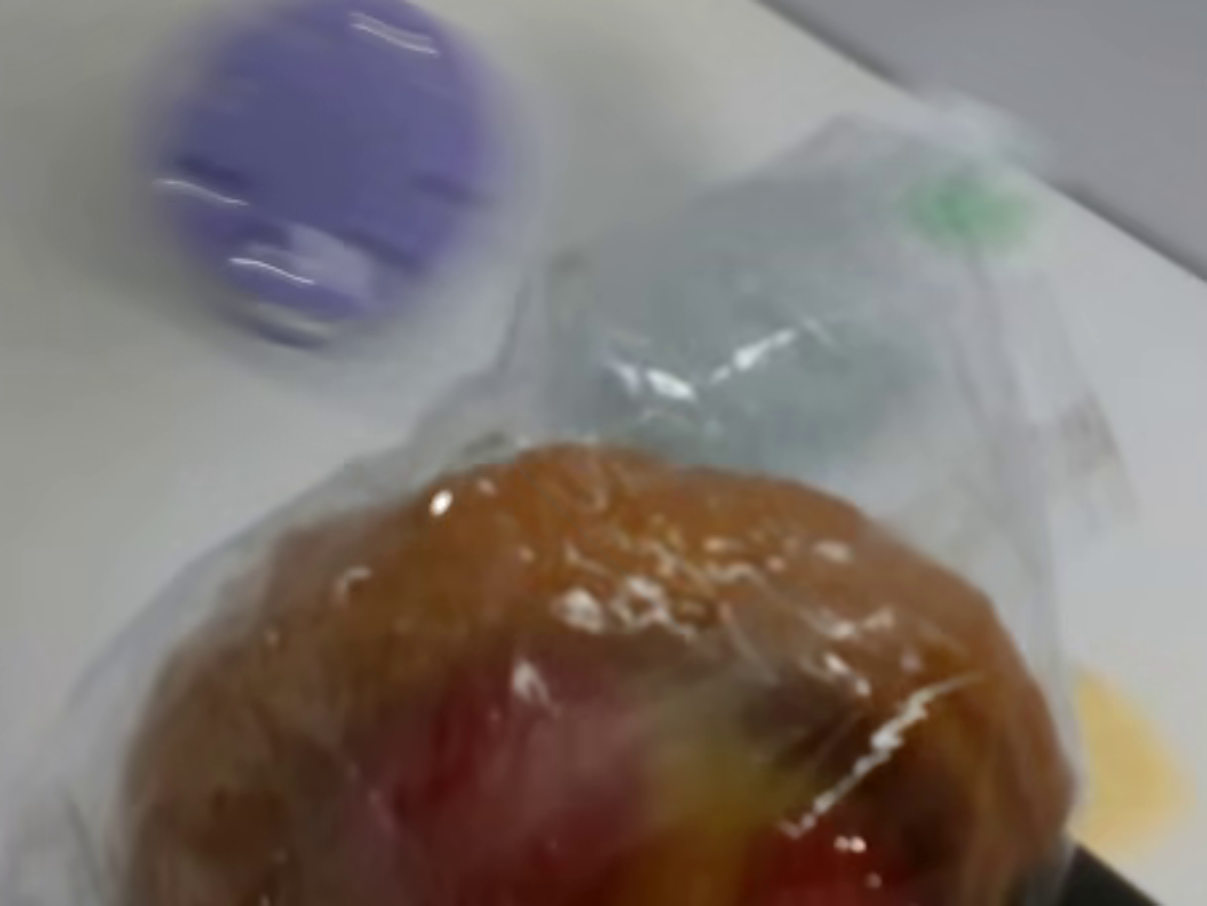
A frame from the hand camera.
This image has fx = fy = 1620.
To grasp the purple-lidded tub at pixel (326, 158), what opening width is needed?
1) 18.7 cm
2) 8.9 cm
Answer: 2
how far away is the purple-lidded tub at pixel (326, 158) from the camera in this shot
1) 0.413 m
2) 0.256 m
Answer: 1
